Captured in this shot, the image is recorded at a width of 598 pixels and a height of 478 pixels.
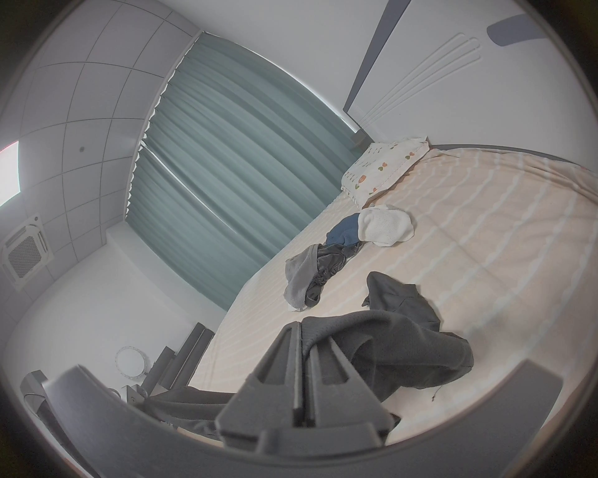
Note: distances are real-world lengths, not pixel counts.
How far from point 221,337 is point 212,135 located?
1.96 metres

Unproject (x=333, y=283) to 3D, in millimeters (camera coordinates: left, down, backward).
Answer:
(-118, 147, -528)

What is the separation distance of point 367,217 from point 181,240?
104.20 inches

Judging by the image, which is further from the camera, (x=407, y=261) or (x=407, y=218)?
(x=407, y=218)

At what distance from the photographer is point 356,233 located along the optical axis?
487 millimetres

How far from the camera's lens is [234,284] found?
2.40m

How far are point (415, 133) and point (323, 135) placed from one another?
1.05 meters

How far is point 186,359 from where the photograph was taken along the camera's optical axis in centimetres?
175.8

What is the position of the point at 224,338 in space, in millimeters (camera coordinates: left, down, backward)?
(541, 718, -1000)

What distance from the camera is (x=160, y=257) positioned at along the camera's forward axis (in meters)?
2.41

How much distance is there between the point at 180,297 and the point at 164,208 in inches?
59.39

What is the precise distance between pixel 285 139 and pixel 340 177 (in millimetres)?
662

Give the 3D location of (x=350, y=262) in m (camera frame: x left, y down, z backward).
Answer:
(-0.176, 0.079, -0.531)

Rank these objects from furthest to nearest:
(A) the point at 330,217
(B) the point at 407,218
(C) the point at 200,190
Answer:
(C) the point at 200,190 → (A) the point at 330,217 → (B) the point at 407,218

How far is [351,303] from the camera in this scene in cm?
39.8

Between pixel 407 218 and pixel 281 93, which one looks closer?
pixel 407 218

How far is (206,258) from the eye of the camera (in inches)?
87.82

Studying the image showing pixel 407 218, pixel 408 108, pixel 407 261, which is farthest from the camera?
pixel 408 108

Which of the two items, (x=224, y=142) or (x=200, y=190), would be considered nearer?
(x=224, y=142)

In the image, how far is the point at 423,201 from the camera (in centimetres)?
40.8

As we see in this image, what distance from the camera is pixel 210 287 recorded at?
253.1cm

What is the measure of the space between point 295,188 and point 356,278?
1360 mm

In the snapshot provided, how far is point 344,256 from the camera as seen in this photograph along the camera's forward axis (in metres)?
0.55
